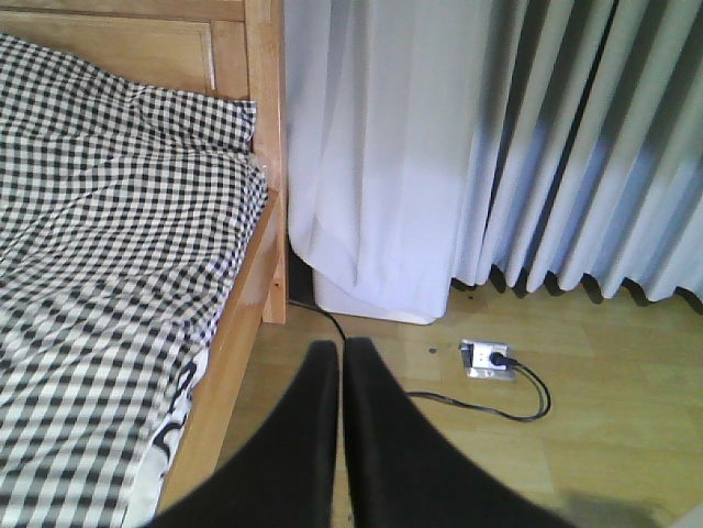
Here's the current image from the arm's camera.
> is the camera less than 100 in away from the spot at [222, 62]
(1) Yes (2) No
(1)
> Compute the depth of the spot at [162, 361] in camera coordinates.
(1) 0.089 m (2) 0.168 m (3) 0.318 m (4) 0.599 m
(4)
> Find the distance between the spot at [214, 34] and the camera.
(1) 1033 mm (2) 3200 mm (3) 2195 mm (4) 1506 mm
(1)
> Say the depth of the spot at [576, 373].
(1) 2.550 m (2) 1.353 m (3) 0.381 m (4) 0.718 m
(2)
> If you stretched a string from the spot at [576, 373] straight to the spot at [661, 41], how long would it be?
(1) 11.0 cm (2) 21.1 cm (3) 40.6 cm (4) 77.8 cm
(4)
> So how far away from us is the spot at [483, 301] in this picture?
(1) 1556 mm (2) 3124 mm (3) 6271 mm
(1)
